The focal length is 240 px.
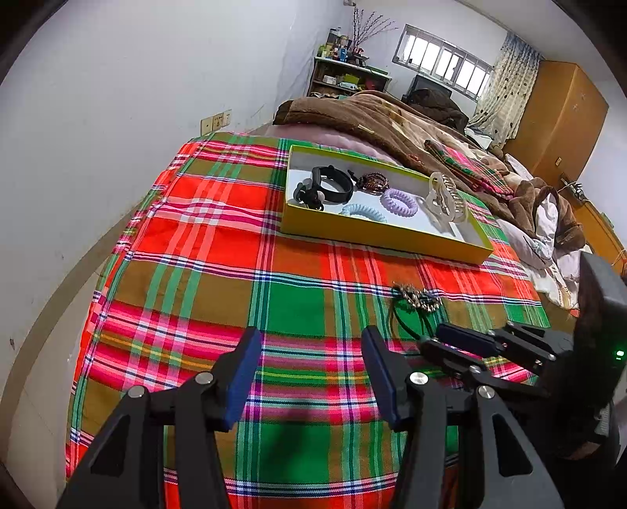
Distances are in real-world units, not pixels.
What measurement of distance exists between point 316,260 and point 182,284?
0.387ft

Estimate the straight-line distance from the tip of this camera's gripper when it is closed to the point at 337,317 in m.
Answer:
0.060

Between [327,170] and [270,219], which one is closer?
[270,219]

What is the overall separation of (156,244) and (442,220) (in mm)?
369

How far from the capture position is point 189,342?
0.479 ft

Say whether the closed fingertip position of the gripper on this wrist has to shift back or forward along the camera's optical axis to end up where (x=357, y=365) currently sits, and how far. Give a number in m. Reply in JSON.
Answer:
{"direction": "forward", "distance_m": 0.033}

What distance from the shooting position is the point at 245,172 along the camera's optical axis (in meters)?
0.286

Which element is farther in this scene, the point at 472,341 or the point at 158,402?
the point at 472,341

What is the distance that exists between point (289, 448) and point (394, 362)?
90 millimetres

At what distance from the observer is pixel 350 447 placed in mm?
122

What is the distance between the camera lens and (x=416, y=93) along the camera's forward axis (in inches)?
68.81

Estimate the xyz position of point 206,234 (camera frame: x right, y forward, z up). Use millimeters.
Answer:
(-95, 206, 32)

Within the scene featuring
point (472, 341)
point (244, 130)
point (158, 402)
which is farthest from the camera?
point (244, 130)

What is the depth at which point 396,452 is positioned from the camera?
122 millimetres

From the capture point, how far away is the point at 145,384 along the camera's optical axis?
0.117 metres

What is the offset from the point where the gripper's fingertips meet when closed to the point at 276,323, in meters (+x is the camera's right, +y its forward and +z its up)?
(-0.024, 0.041, -0.005)

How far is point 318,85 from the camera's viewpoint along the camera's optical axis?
1877mm

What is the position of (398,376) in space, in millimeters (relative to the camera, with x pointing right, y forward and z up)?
(32, 77, -39)

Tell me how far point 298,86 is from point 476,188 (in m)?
1.826

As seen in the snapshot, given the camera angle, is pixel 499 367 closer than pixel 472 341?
No

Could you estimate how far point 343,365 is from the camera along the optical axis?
161mm

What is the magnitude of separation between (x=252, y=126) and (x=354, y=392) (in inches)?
65.33

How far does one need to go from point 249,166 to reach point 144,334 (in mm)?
249

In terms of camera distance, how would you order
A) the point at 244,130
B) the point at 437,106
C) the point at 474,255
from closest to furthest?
the point at 474,255 → the point at 244,130 → the point at 437,106

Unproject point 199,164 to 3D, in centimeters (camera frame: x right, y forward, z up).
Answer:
(-14.9, 28.0, 14.3)

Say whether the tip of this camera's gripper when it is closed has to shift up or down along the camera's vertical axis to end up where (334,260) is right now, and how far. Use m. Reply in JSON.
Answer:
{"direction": "up", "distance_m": 0.043}

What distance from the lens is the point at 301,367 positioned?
6.08 inches
